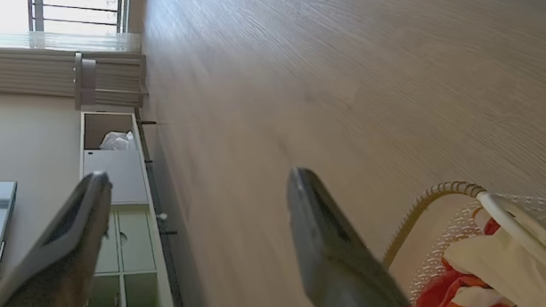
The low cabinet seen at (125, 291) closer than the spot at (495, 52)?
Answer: No.
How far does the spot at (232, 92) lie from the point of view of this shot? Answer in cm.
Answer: 139.8 cm.
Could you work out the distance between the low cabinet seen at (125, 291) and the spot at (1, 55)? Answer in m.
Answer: 2.310 m.
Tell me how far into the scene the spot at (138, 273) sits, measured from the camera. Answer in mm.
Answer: 1637 mm.
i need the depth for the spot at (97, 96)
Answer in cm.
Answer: 307.8 cm.
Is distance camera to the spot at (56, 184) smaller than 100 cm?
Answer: No.
